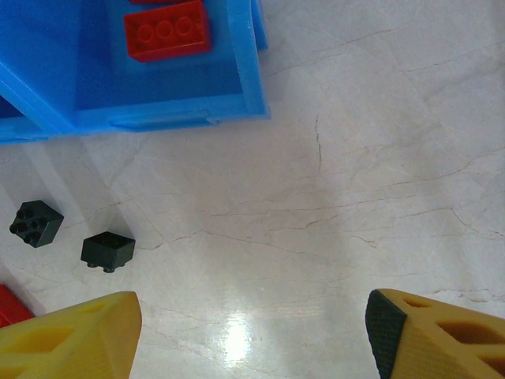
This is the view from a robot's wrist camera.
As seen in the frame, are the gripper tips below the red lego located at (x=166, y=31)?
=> yes
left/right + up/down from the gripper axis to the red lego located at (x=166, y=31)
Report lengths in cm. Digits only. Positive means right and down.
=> [-6.6, -7.8]
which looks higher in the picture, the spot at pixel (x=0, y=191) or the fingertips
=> the spot at pixel (x=0, y=191)
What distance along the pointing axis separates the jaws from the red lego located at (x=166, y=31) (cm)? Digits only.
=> 20.2
